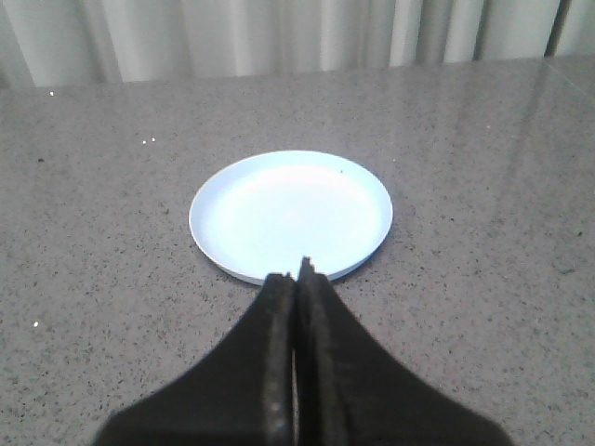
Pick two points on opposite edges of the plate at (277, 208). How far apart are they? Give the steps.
True size ≈ 18.1 cm
Edge pixels: (189, 222), (391, 209)
Size in pixels = √((391 − 189)² + (222 − 209)²) = 202 px
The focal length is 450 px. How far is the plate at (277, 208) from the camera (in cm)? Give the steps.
Distance = focal length × true size ÷ size in pixels = 450 × 18.1 ÷ 202 = 40.3 cm
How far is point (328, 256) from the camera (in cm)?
39.1
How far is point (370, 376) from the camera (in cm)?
7.3
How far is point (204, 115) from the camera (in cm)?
60.0
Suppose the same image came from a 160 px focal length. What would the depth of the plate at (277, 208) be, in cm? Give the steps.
Distance = focal length × true size ÷ size in pixels = 160 × 18.1 ÷ 202 = 14.3 cm
